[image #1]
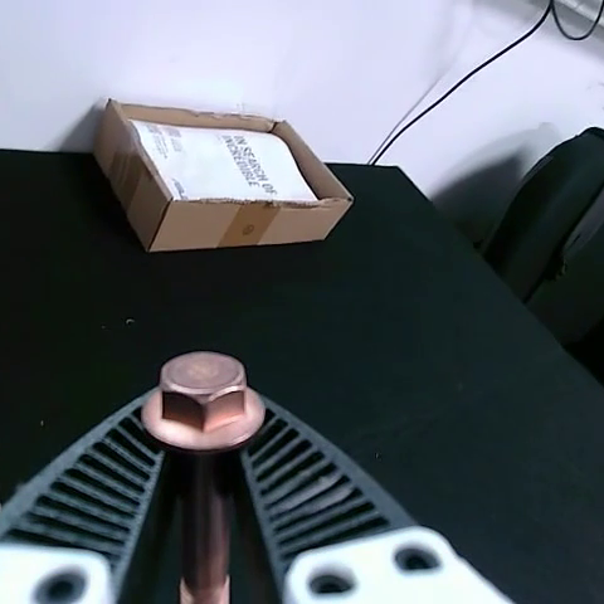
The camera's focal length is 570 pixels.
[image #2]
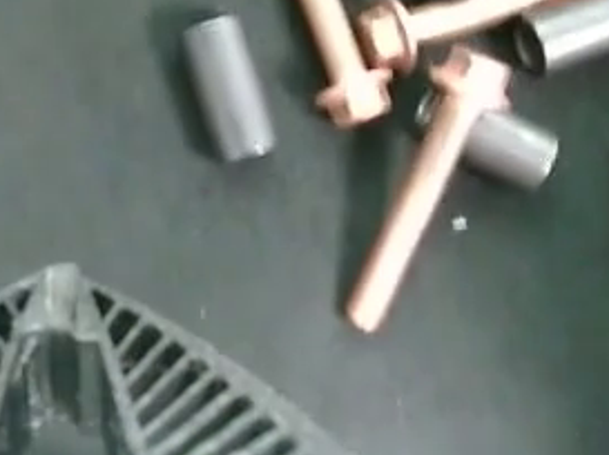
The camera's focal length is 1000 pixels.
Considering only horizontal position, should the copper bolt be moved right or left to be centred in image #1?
Right.
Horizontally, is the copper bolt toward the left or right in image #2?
Right.
